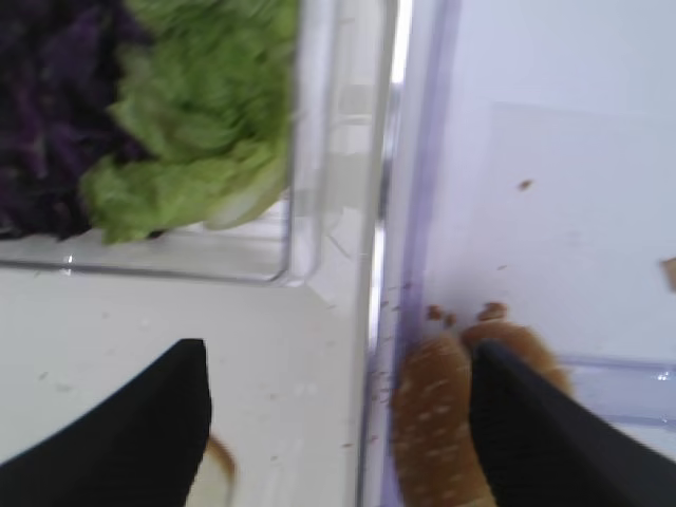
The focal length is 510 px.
Looking through the camera, pixel (512, 367) is about 0.102 m away.
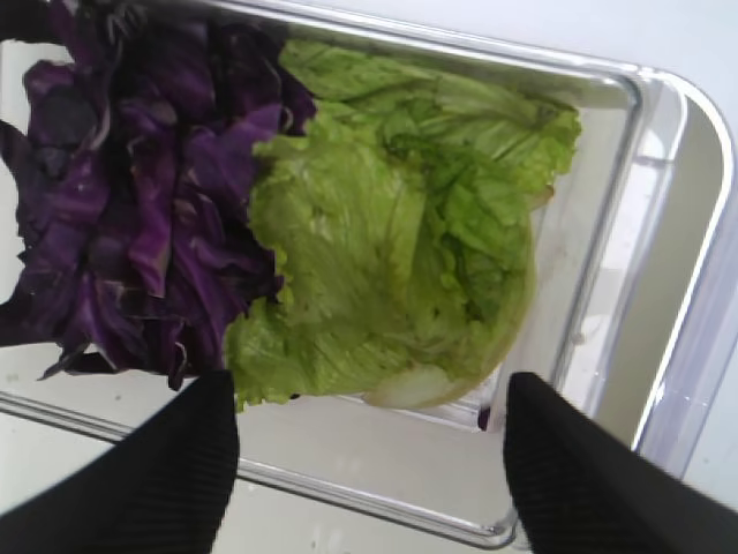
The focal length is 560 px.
Looking through the camera, pixel (85, 232) is about 0.190 m away.
